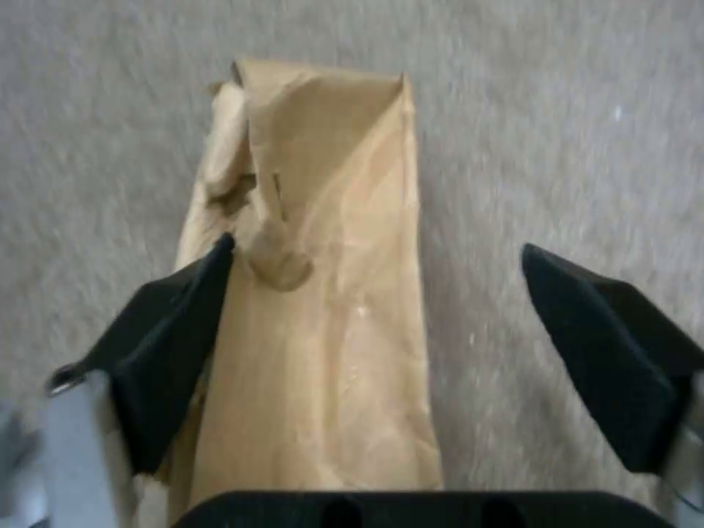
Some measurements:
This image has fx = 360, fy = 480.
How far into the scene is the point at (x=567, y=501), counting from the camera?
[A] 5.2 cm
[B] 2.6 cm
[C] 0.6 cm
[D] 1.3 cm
[A]
